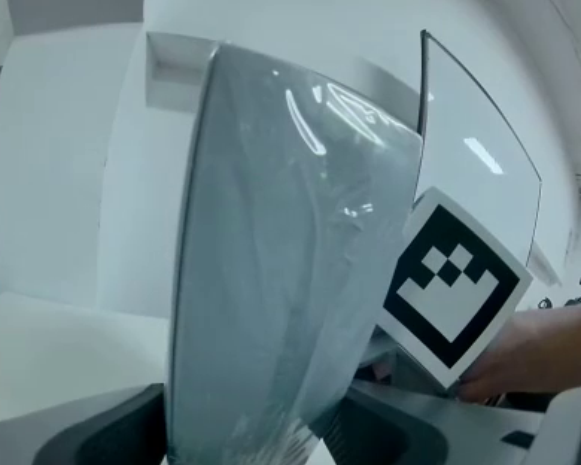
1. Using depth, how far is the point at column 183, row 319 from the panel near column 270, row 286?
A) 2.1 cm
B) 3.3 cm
A) 2.1 cm
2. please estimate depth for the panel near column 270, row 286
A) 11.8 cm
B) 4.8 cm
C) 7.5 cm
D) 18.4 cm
B) 4.8 cm
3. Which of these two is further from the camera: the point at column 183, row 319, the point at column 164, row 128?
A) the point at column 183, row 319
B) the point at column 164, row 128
B) the point at column 164, row 128
